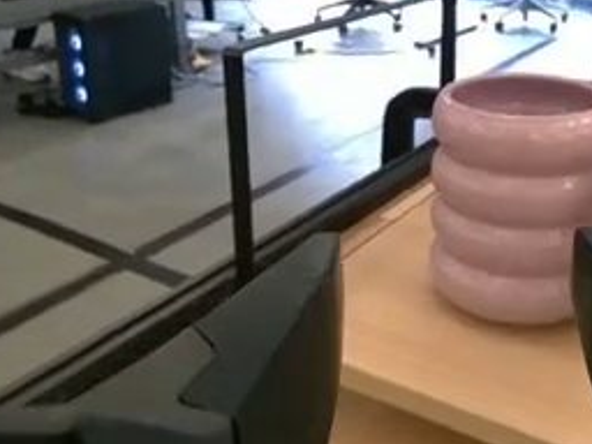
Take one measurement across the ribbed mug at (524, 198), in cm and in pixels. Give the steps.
Physical span ~ 12.2 cm
Edge pixels: (519, 325), (529, 75)
Span in pixels = sqrt((529 - 519)**2 + (325 - 75)**2) = 250 px
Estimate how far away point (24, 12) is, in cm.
282.4
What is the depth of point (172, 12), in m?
3.311
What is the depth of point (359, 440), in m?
0.347
